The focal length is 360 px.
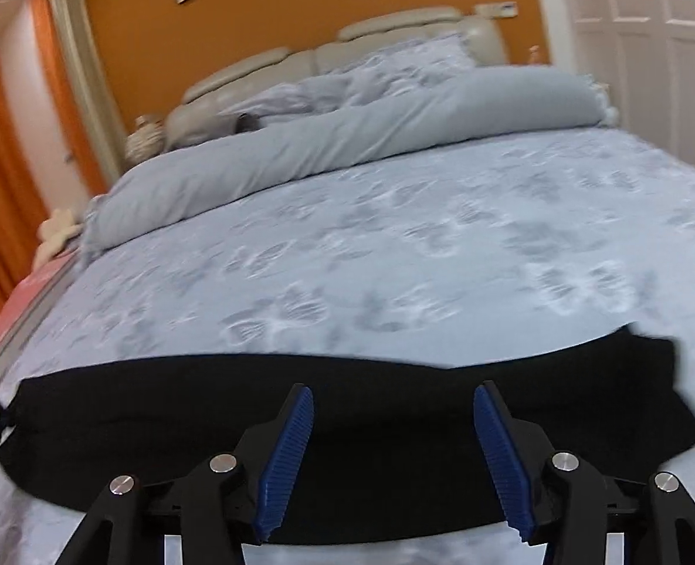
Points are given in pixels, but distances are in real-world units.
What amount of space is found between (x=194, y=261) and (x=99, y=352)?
0.264 m

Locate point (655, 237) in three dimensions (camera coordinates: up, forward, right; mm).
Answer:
(61, 318, 365)

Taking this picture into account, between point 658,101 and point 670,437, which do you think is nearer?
point 670,437

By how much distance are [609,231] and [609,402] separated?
263 mm

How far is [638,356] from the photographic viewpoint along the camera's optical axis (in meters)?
0.201

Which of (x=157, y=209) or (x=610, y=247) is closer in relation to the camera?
(x=610, y=247)

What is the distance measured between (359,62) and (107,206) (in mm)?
1231

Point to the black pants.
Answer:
(345, 412)

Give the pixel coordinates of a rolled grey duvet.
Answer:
[333, 142]

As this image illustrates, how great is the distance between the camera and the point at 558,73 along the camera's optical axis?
701 millimetres

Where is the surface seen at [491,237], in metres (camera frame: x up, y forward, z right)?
(0.057, 0.425, 0.178)

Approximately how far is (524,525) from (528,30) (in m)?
2.369

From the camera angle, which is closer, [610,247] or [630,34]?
[610,247]

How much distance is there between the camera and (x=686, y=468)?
0.437 feet

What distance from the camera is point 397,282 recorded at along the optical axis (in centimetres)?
41.1

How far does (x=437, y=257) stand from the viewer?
1.407 feet

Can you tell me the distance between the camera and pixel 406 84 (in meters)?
1.165

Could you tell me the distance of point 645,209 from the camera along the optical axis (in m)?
0.369

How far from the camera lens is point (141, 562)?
0.160 ft

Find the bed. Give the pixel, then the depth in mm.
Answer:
(450, 236), 456 mm
